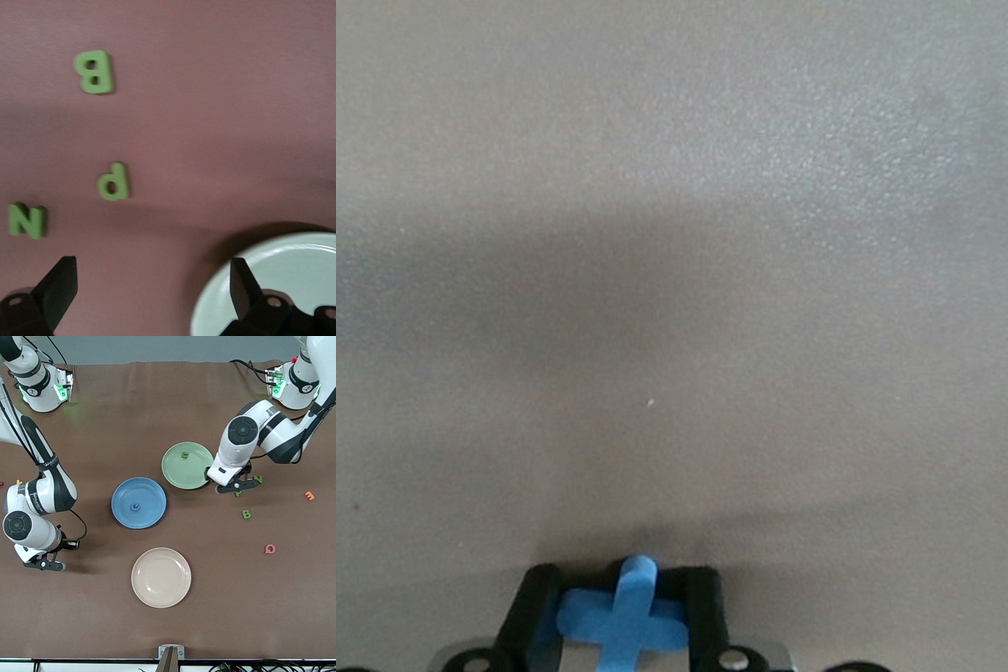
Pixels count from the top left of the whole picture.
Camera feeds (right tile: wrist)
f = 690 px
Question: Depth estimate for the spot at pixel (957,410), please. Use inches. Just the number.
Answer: 5.9

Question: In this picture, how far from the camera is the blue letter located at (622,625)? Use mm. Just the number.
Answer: 145

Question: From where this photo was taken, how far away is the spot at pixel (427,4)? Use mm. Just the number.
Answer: 136

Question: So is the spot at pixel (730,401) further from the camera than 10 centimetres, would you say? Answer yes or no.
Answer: yes

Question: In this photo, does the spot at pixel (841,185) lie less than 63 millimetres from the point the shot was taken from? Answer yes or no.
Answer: no

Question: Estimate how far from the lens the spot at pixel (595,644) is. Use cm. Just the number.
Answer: 15.9

